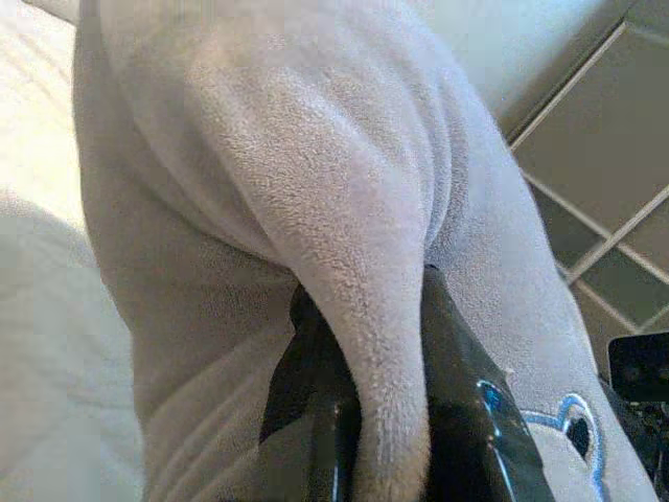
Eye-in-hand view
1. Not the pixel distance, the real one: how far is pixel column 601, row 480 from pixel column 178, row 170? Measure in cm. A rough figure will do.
Measured in 3D, the distance from pixel column 601, row 480 to pixel column 178, row 170 is 11 cm.
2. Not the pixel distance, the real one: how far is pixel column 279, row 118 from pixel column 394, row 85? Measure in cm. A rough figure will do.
Measured in 3D, the distance from pixel column 279, row 118 to pixel column 394, row 85 is 3 cm.
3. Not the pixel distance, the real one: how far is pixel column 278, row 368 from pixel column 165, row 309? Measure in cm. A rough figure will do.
Measured in 3D, the distance from pixel column 278, row 368 to pixel column 165, row 309 is 7 cm.
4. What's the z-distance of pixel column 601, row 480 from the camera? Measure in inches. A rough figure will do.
The estimated depth of pixel column 601, row 480 from the camera is 4 in.
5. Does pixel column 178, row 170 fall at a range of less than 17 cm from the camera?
Yes.
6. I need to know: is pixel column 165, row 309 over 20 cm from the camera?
No.
